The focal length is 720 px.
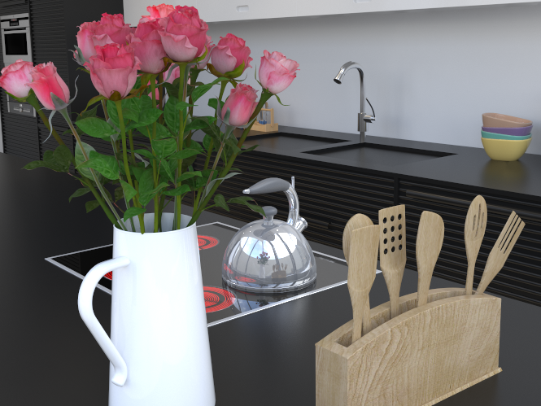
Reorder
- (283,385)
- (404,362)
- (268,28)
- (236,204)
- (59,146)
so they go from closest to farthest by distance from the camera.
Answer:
(59,146) < (404,362) < (283,385) < (236,204) < (268,28)

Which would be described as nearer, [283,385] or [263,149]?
[283,385]

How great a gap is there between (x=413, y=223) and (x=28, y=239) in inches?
61.4

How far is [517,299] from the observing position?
2653mm

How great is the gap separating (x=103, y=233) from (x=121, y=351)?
43.3 inches

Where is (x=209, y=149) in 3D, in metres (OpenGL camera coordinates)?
(-0.09, 0.08, -1.06)

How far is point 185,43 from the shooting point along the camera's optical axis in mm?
841

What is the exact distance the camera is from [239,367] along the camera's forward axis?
123 centimetres

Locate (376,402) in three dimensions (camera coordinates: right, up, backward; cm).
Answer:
(15, -28, -104)

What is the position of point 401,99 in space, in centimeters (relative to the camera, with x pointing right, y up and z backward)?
(70, 55, -390)

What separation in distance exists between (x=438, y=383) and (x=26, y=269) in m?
1.06

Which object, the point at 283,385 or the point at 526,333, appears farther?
the point at 526,333

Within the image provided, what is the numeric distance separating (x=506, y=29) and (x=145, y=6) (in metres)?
2.63

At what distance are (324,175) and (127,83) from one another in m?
2.49

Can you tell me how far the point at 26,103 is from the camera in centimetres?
573

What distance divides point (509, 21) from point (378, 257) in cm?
127

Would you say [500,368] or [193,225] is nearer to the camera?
[193,225]

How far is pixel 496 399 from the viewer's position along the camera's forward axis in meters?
1.13

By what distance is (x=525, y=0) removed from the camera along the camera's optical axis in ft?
9.61

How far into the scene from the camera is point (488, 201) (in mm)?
2676

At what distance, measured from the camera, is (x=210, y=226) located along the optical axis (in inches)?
84.2

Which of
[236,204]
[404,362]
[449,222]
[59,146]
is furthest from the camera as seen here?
[236,204]

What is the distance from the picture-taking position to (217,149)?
3.34 ft
